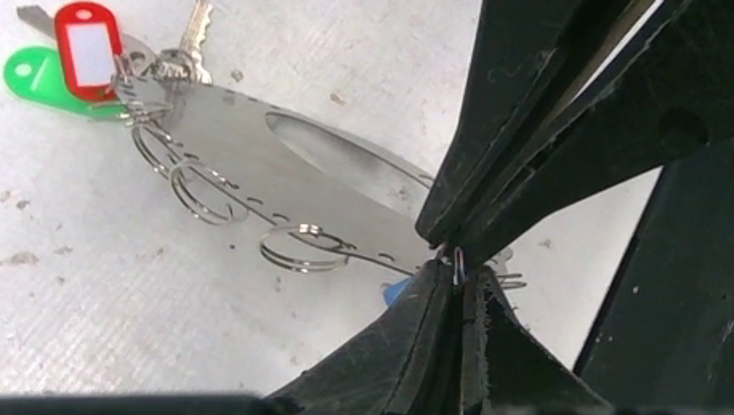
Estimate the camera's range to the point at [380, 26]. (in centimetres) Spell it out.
Thirty-three centimetres.
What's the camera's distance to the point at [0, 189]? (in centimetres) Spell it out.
Twenty-eight centimetres.
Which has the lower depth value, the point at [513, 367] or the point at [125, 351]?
The point at [513, 367].
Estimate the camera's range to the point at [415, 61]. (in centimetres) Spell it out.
Thirty-three centimetres.
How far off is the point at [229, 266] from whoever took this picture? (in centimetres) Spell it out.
Twenty-nine centimetres.
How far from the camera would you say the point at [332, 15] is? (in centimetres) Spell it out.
Thirty-three centimetres.
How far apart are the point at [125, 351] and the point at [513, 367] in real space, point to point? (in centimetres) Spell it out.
Twenty-two centimetres.
